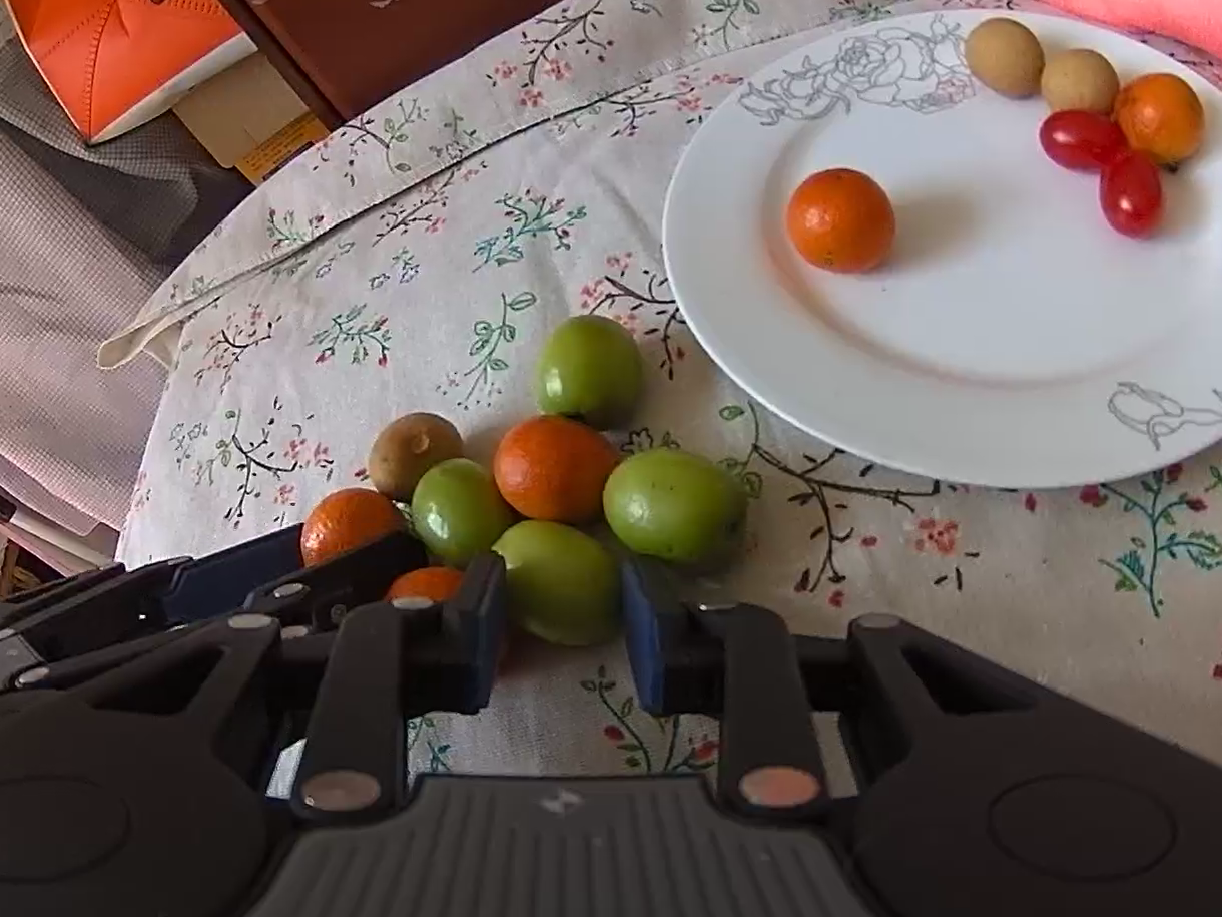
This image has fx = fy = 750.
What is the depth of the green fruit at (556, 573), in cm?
14.8
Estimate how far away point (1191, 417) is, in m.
0.12
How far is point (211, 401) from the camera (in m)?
0.33
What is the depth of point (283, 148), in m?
0.52
